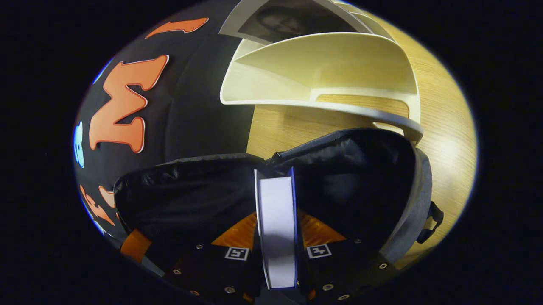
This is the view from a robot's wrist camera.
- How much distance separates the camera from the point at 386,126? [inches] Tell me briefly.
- Roughly 5.2in.
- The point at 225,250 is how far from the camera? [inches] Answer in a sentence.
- I'd estimate 2.4in.
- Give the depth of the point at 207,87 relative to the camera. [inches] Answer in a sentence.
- The depth is 14.1in.
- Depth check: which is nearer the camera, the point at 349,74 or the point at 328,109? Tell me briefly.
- The point at 328,109, by the look of it.
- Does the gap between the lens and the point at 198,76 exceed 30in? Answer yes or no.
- no
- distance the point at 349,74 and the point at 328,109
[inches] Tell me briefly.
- 5.8in
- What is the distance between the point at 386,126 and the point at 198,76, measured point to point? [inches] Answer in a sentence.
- The distance is about 20.0in.
